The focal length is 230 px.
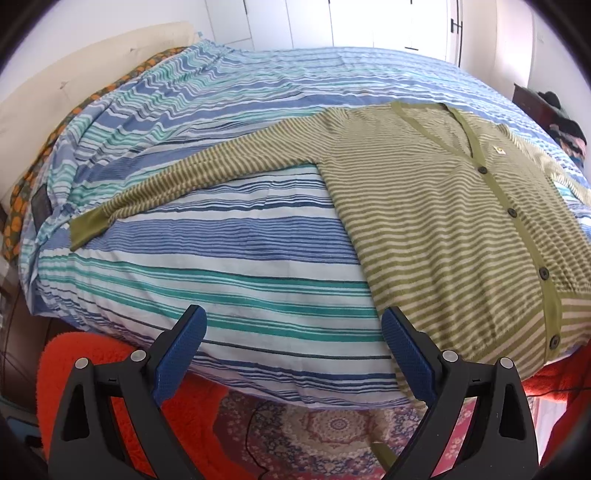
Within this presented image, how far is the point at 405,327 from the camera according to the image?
0.289 feet

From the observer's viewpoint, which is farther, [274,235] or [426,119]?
[426,119]

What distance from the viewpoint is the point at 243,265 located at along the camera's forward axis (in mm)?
179

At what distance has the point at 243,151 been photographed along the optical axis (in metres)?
0.293

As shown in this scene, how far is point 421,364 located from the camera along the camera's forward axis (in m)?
0.066

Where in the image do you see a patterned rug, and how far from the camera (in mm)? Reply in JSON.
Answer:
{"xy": [332, 436], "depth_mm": 387}

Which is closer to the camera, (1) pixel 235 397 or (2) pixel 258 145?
(2) pixel 258 145

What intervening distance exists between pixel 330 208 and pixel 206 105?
0.491 meters

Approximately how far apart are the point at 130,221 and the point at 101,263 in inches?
2.62

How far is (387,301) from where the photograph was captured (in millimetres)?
143

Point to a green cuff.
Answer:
[89, 225]

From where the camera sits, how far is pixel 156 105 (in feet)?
1.599

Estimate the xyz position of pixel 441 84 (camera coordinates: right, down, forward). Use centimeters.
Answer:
(46.9, -50.4, 46.7)

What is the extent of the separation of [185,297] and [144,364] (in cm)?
11.2

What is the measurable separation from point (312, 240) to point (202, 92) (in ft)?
2.263

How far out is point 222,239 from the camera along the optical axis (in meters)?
0.198

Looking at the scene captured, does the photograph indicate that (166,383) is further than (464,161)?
No

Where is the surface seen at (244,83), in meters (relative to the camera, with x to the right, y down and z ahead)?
(-0.149, -0.496, 0.565)

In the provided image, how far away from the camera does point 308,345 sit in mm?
145
